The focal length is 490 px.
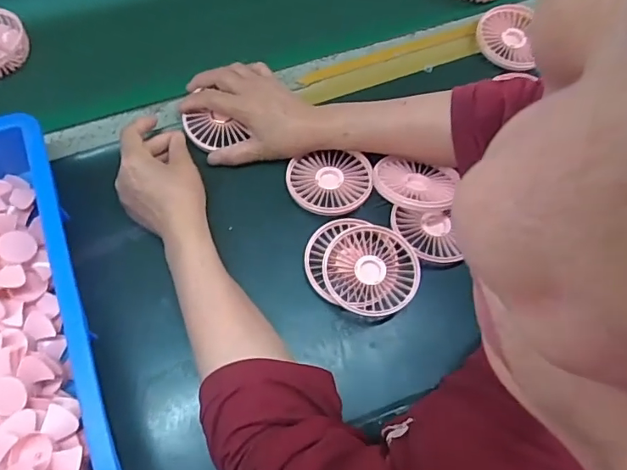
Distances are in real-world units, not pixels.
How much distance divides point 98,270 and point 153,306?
0.07 meters

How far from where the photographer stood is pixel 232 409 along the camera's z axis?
0.36m

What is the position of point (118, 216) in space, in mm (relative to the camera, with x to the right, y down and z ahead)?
(-198, -18, 483)

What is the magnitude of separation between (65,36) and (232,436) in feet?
1.66

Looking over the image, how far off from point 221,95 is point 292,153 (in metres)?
0.09

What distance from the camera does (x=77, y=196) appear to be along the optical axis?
1.584 feet

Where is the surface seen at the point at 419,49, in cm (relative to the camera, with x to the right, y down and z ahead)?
(12.6, -22.1, 59.7)

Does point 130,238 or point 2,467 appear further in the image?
point 130,238

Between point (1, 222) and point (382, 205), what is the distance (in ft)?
1.21

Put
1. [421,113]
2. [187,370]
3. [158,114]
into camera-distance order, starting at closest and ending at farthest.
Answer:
[187,370] → [421,113] → [158,114]

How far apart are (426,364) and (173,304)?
24.2 centimetres

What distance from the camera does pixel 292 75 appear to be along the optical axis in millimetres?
567

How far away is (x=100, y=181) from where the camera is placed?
49.1 centimetres

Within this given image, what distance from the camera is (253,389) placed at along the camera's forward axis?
365 millimetres

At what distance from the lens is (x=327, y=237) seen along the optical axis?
0.49 meters

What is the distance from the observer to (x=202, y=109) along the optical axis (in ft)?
1.67

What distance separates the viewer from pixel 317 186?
0.51 m

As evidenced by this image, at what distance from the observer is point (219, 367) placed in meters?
0.38

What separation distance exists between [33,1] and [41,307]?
44.5 centimetres

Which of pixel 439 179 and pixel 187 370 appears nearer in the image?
pixel 187 370

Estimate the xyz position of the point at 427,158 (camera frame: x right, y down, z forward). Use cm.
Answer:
(11.5, -7.8, 51.0)

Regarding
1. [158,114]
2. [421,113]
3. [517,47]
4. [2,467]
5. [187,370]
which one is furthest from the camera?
[517,47]

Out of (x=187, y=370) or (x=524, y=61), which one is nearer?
(x=187, y=370)
